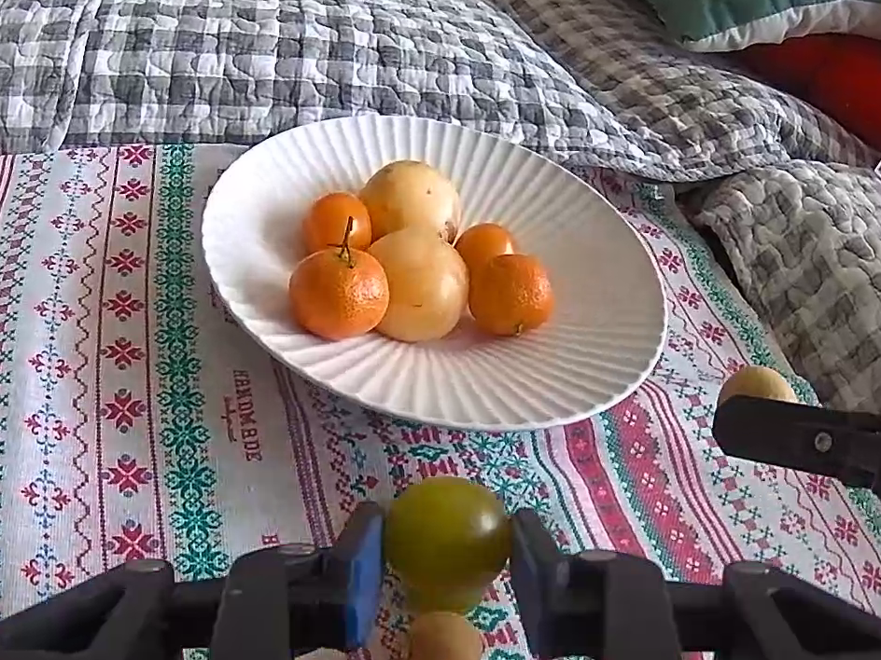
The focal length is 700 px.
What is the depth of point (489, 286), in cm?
29.9
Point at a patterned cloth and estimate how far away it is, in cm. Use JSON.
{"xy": [1, 329], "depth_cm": 25.0}
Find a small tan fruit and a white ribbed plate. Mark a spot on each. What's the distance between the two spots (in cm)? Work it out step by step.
Small tan fruit: pixel (441, 648), depth ~ 20.3 cm
White ribbed plate: pixel (542, 376), depth ~ 28.7 cm
Offset across the image ~ 9.3 cm
Depth offset = 28.7 - 20.3 = 8.4 cm
Distance = sqrt(offset across the image**2 + depth offset**2) = sqrt(9.3**2 + 8.4**2) = 12.5 cm
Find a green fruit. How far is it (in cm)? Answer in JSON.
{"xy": [446, 531], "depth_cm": 14.3}
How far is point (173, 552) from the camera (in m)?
0.220
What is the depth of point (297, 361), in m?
0.240
